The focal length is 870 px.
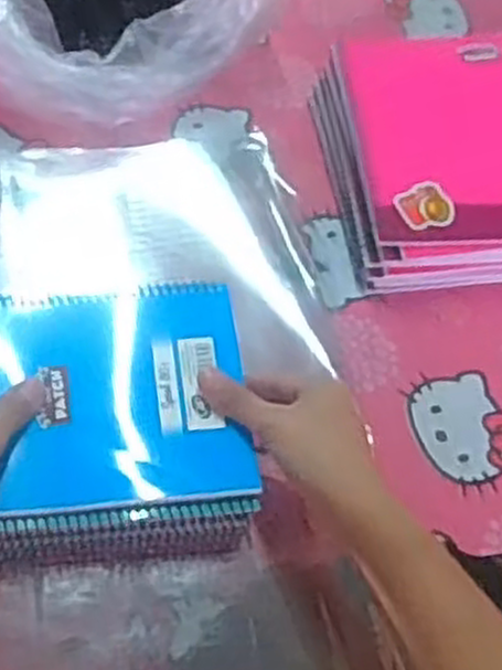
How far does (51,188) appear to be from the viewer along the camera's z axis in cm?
69.6

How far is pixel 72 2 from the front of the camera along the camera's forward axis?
731 millimetres

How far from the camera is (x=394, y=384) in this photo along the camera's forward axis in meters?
0.66

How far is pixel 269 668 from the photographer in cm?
56.2

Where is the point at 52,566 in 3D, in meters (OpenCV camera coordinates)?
(-0.129, 0.149, 0.556)

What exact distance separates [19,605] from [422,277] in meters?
0.38

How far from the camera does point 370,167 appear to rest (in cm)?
66.8

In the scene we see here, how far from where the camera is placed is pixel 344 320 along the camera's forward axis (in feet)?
2.21

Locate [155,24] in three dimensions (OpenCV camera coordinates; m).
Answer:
(-0.076, -0.244, 0.672)

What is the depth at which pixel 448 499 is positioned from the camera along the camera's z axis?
0.63 m

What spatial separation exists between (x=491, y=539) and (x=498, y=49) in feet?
1.32

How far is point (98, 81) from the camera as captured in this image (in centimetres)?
66.3

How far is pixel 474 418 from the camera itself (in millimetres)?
657

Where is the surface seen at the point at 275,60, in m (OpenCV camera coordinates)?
(0.020, -0.248, 0.785)
